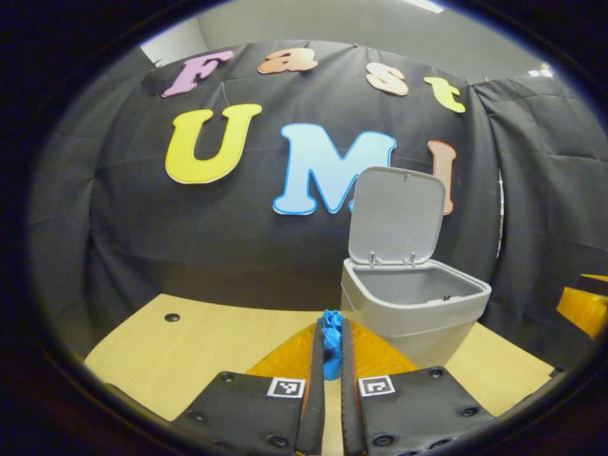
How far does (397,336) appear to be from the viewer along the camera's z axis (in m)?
0.198

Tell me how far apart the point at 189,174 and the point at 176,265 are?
35.8 centimetres

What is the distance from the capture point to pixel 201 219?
1.977ft

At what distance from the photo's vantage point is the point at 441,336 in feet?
0.648

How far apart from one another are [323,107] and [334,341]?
744mm

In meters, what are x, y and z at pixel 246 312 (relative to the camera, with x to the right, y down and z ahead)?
(-0.211, 0.331, 0.634)

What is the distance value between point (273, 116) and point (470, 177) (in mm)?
821

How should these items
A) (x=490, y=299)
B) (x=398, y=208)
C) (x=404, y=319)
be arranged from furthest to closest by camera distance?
(x=490, y=299)
(x=398, y=208)
(x=404, y=319)

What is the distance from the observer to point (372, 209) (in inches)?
14.41

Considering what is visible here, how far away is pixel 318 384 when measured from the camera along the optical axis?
0.059 meters

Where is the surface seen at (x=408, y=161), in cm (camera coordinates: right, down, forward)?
(35.7, -26.9, 60.8)

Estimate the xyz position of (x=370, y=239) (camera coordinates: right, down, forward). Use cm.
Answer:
(13.1, 2.5, 38.2)

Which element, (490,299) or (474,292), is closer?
(474,292)

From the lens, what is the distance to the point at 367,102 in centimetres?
58.4

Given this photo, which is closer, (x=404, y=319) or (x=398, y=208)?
(x=404, y=319)

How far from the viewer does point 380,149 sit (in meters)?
0.590

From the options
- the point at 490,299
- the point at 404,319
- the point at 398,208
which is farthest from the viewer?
the point at 490,299

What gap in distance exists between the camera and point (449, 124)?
0.611 m

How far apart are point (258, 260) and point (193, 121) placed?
616mm

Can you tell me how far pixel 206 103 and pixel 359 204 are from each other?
2.309 feet

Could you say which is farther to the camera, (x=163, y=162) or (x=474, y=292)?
(x=163, y=162)

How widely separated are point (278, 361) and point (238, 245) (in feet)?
1.903

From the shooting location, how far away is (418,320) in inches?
7.57
